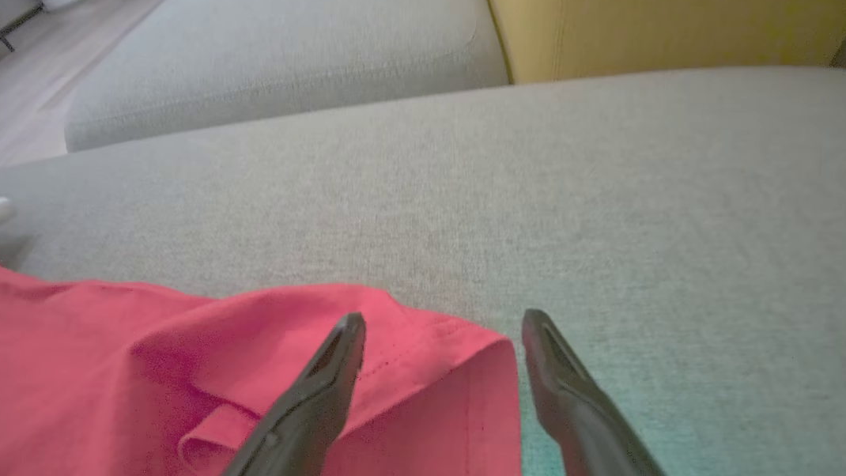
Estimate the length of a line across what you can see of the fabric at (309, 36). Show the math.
Physical size ≈ 50.8 cm
Opposite edges: (95, 69), (488, 9)
Size in pixels = √((488 − 95)² + (69 − 9)²) = 398 px
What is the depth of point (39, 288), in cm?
18.0
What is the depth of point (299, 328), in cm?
14.0
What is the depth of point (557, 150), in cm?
21.6
